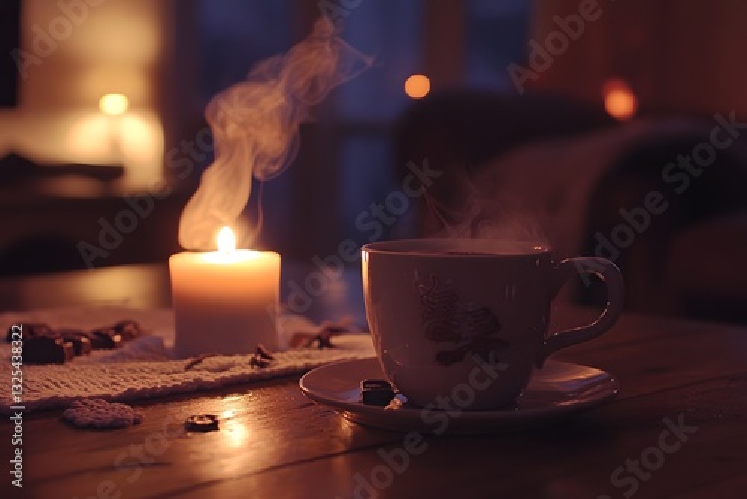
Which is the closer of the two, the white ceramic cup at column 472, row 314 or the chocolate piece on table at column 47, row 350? the white ceramic cup
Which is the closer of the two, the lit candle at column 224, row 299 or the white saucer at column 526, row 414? the white saucer
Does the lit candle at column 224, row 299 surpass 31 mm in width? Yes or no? yes
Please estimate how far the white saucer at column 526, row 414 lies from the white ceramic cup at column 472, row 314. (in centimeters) 5.6 cm
